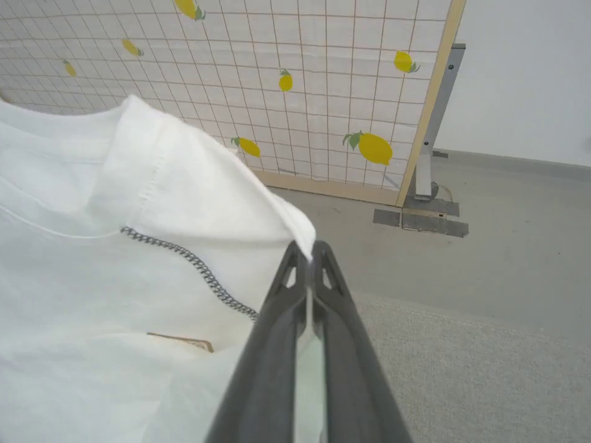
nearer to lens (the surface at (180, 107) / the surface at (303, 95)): the surface at (303, 95)
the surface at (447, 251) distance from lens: 76 centimeters
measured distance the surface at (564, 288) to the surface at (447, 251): 25 centimeters
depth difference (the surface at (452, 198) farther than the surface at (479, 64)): 17 centimeters
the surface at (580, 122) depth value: 71 centimeters
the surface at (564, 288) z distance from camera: 66 centimeters
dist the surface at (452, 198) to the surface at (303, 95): 51 centimeters
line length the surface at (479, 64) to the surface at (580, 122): 30 centimeters
